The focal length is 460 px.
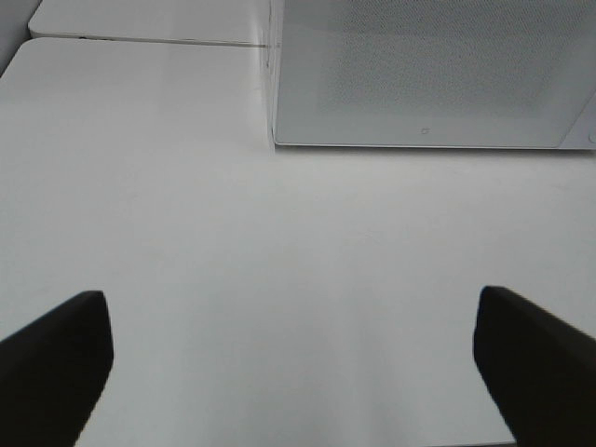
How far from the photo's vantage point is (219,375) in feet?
1.181

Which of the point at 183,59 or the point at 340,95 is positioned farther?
the point at 183,59

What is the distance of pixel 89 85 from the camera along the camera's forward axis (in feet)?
1.934

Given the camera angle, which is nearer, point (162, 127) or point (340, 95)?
point (340, 95)

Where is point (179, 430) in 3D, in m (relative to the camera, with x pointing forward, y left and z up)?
(0.333, 0.084, -0.163)

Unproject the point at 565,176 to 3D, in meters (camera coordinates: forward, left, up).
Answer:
(0.538, -0.312, 0.031)

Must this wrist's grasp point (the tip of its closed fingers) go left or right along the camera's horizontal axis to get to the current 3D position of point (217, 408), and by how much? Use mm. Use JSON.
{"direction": "left", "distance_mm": 59}

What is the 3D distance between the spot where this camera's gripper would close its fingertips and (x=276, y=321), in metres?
0.281

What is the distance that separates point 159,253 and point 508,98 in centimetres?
39.5

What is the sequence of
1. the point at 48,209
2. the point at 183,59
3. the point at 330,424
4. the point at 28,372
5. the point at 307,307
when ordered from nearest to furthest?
the point at 28,372 < the point at 330,424 < the point at 307,307 < the point at 48,209 < the point at 183,59

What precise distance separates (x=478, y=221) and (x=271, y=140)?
0.246 metres

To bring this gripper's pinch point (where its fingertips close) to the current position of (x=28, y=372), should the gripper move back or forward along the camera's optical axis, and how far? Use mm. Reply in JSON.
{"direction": "back", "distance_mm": 35}

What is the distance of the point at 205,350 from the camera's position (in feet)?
1.223

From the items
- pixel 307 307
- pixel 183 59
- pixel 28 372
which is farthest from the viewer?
pixel 183 59

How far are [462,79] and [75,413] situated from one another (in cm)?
46.4

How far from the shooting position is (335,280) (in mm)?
424

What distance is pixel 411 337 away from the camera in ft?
1.278

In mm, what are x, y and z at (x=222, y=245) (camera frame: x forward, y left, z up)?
(441, 71, -41)

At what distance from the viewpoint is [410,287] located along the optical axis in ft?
1.391

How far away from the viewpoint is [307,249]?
0.445m

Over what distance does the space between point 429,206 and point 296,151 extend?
16.2 cm

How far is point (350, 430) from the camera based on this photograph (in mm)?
340

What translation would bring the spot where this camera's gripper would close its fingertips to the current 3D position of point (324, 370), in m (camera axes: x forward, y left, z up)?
(0.248, -0.023, -0.102)

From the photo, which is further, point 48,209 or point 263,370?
point 48,209

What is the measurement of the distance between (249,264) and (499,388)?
1.090ft

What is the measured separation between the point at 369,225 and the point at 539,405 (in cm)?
37.5

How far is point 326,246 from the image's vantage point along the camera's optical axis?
0.449 metres
